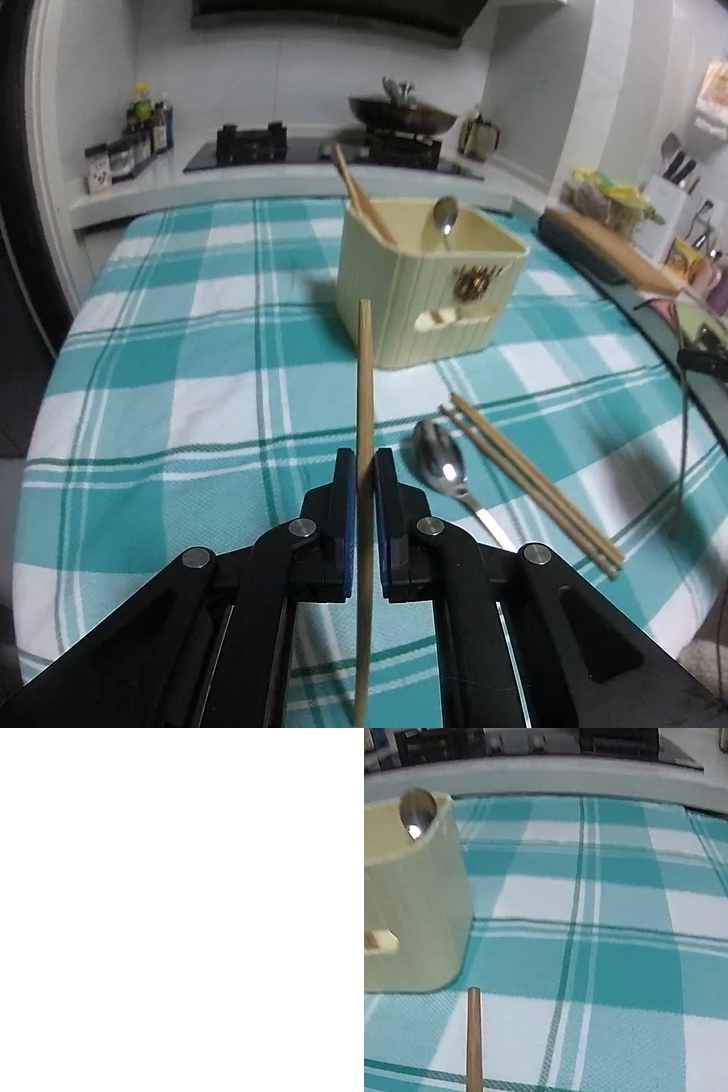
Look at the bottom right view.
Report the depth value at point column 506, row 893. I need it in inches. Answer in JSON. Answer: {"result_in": 15.7}
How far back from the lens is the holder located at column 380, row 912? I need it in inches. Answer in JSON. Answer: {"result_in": 9.3}
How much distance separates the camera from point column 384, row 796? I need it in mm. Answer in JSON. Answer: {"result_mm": 664}
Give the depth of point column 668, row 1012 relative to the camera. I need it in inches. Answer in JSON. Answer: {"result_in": 10.5}
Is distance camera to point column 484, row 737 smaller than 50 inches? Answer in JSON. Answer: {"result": true}
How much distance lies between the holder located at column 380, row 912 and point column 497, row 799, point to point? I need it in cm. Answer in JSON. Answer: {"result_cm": 44.1}
